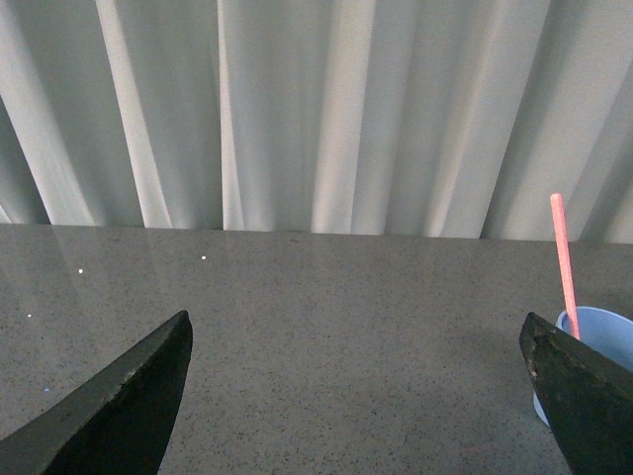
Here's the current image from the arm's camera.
Q: Horizontal and vertical move so the jaws point at the blue cup? Use a full sentence.
A: Lining up the fingers on the blue cup means moving them 25.4cm to the right and 17.6cm down.
Q: Along the approach axis only, how far from the fingertips to the blue cup? Use a full sentence.
A: The remaining forward travel before the fingers are even with the blue cup is 18.9cm.
